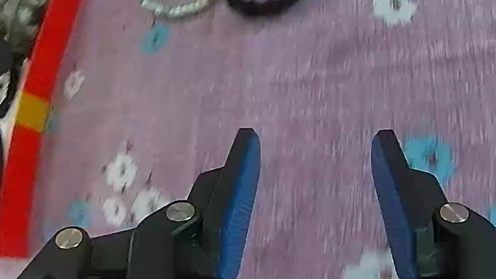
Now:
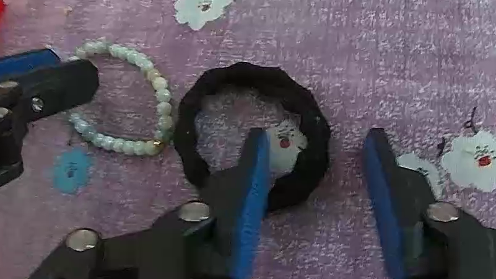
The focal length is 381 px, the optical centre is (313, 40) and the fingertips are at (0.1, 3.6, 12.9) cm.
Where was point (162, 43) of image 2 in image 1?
out of view
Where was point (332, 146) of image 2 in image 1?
out of view
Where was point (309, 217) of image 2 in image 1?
[307, 4]
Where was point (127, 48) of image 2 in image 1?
out of view
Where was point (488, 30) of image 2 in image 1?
out of view
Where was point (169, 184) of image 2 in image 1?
[220, 19]
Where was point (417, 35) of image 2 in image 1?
out of view
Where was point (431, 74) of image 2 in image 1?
out of view
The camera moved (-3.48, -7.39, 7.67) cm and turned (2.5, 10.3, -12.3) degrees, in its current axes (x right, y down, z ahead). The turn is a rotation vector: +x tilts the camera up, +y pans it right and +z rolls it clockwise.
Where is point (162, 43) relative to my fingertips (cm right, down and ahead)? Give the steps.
Same point in image 1: out of view, so can't triangulate
Estimated depth ≈ 15.9 cm
Right of the camera ≈ -6.7 cm
Down from the camera ≈ 0.1 cm
Offset = (right, down, depth) - fingertips = (-6.7, 0.1, 15.9) - (0.1, 3.6, 12.9) = (-6.8, -3.5, 3.0) cm
Between the fingers? no
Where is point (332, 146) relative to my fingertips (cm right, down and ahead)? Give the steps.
Same point in image 1: out of view, so can't triangulate
Estimated depth ≈ 13.0 cm
Right of the camera = (x - centre x) * depth / focal length = (332 - 313) * 13.0 / 381 = 0.6 cm
Down from the camera = (y - centre y) * depth / focal length = (146 - 40) * 13.0 / 381 = 3.6 cm
Offset = (right, down, depth) - fingertips = (0.6, 3.6, 13.0) - (0.1, 3.6, 12.9) = (0.5, 0.0, 0.1) cm
Between the fingers? yes
